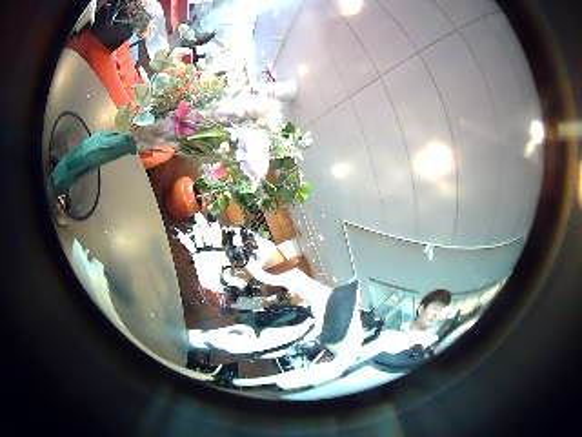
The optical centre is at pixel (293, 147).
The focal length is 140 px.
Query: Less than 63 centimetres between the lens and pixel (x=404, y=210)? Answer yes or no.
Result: no
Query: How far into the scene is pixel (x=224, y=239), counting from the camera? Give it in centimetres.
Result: 27.5 centimetres
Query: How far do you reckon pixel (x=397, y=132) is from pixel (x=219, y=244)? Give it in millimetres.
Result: 1903 millimetres
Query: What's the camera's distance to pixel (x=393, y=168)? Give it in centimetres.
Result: 156.7 centimetres
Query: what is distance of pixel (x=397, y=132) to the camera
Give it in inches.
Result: 56.0 inches
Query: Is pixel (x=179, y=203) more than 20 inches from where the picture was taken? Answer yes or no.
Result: yes
